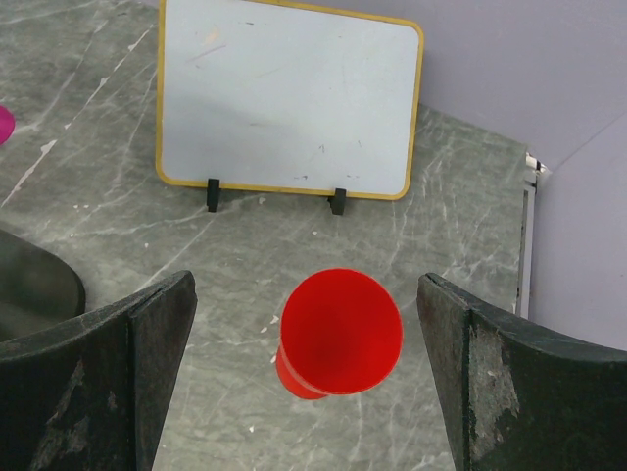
Operator: Would a move to the left bring the gripper in line with the white board seen at (x=286, y=97)?
Robot: yes
Operator: Report the distance the white board seen at (x=286, y=97) lies ahead of the fingertips along the gripper's heading.
Robot: 31.7 centimeters
